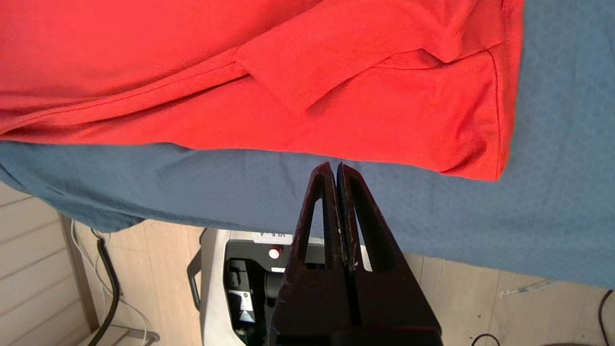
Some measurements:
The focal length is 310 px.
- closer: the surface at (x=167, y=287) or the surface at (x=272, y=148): the surface at (x=272, y=148)
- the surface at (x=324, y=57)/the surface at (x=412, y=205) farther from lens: the surface at (x=412, y=205)
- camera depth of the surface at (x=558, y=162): 8.9 inches
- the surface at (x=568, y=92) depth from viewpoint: 8.2 inches
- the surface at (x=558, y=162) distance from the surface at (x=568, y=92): 2.0 inches
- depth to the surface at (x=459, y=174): 9.1 inches
